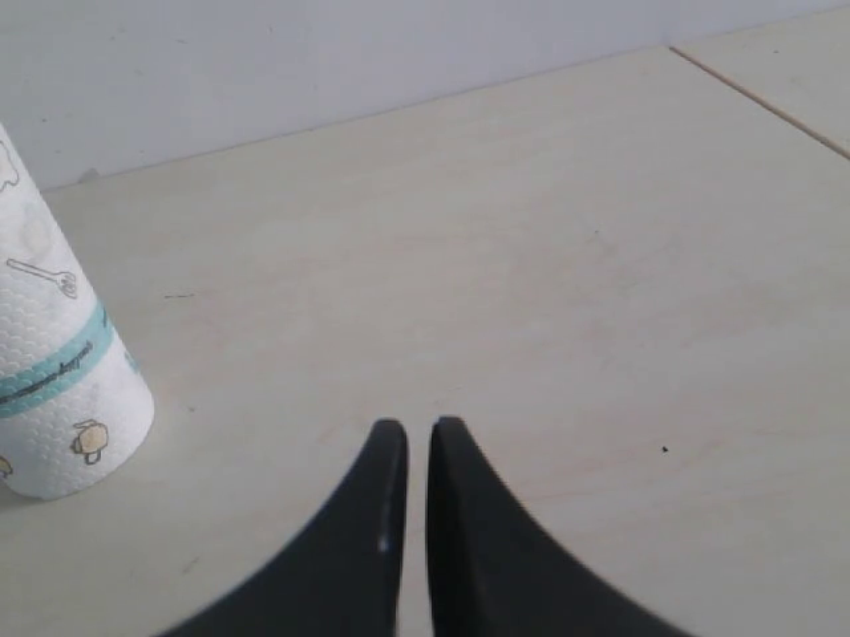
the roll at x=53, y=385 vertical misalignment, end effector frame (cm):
down 8
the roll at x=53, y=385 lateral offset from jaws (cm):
left 17
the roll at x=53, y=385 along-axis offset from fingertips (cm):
18
